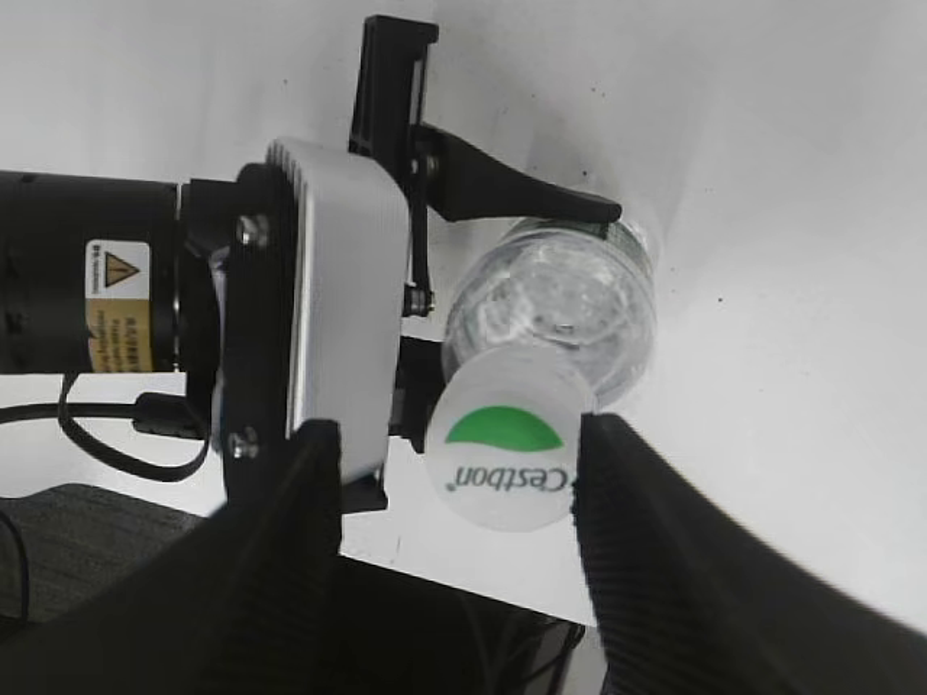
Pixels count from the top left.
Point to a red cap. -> no red cap in this image
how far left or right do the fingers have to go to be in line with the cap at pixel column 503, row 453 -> 0.8 cm right
